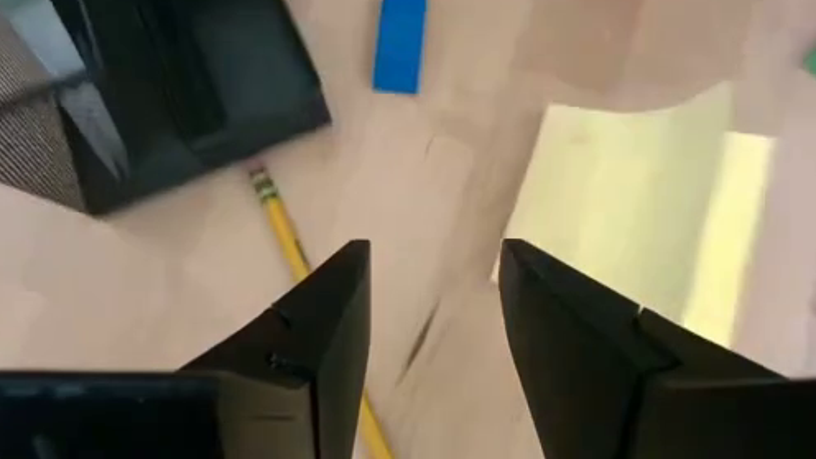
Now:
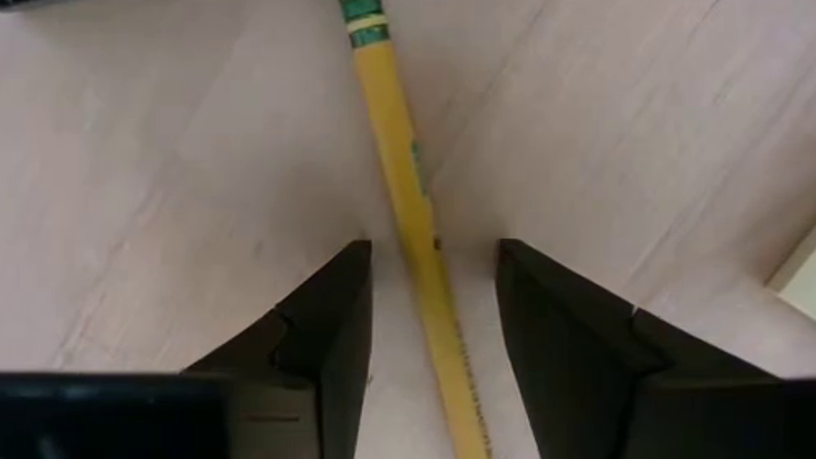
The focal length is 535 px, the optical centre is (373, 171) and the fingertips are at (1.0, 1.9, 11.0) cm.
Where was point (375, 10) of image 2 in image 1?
[271, 186]
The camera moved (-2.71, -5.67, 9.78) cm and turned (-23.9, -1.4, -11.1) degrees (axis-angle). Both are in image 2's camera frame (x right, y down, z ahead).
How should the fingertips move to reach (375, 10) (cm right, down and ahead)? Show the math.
In image 1: (271, 186)
Lens distortion: small
Without the rotation = (271, 186) rotated by (23.9, 1.4, 11.1) degrees = (298, -68)
Parallax in y = -68 - 10 = -78 px
Pixels from centre = -68 - 171 = -239 px
Depth = (focal length * move down - pixels from centre * move ahead) / parallax = (535 * (-5.67) - (-239) * 9.78) / (-78) = (-3033.45 - (-2337.42)) / (-78) = -696.03 / (-78) = 8.9 cm
Right of the camera = (x - centre x) * depth / focal length = (375 - 373) * 8.9 / 535 = 0.0 cm
Down from the camera = (y - centre y) * depth / focal length = (10 - 171) * 8.9 / 535 = -2.7 cm
Offset = (right, down, depth) - fingertips = (0.0, -2.7, 8.9) - (1.0, 1.9, 11.0) = (-1.0, -4.6, -2.1) cm
Would closing now pinch that exact spot? no
